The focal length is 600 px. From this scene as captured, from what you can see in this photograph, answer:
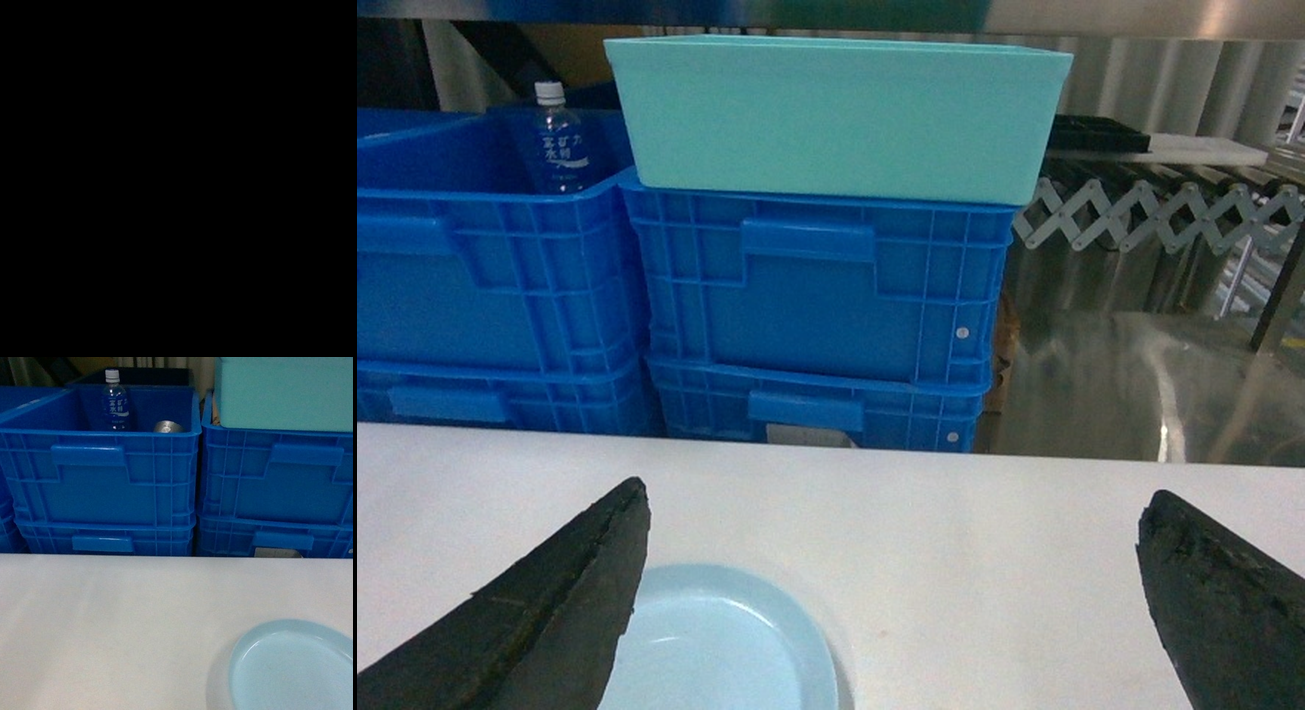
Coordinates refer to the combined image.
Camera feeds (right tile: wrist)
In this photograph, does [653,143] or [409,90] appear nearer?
[653,143]

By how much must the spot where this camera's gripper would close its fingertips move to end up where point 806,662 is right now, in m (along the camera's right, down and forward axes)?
(-0.028, 0.147, 0.241)

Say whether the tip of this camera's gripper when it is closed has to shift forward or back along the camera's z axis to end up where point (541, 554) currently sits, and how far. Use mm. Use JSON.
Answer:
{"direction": "back", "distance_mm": 23}

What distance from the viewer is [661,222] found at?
0.476 metres

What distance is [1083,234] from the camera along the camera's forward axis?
130.1 cm

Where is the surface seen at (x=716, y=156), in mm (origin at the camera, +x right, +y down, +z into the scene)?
(-92, -159, 439)

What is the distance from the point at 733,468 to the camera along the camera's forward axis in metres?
0.496

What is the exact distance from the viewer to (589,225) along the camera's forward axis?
1.509 ft

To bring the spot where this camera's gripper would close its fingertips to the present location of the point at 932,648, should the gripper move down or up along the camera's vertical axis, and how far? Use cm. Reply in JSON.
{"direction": "down", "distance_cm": 14.6}

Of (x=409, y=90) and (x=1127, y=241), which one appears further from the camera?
(x=1127, y=241)

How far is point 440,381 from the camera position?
0.530m

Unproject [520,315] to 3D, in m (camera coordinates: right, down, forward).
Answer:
(-0.265, -0.045, 0.491)

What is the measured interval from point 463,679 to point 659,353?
0.504m

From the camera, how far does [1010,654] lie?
0.359 meters

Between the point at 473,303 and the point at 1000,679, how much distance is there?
48.2cm

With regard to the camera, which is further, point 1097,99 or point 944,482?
point 1097,99

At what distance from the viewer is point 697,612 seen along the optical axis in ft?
1.213

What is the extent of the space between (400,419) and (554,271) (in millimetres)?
243

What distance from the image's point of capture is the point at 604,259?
48.5cm

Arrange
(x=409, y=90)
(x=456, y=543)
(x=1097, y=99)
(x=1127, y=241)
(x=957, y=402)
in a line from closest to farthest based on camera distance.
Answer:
(x=456, y=543), (x=957, y=402), (x=409, y=90), (x=1127, y=241), (x=1097, y=99)

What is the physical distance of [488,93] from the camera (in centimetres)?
126.9

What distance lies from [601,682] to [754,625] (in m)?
0.298

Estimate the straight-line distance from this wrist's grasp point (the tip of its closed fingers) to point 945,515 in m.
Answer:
0.375

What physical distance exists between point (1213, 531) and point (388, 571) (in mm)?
491

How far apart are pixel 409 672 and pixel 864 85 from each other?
1.363 feet

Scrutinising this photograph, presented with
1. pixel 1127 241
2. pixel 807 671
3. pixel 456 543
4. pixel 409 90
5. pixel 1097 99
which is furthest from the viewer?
pixel 1097 99

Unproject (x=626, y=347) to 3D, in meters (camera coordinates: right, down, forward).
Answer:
(-0.190, -0.019, 0.530)
